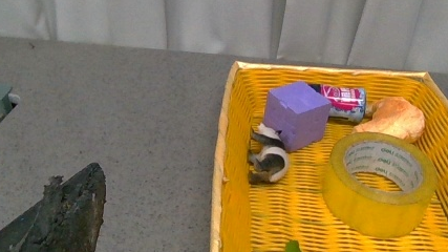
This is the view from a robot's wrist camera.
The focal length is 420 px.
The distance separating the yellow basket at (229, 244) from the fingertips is 0.264 meters.
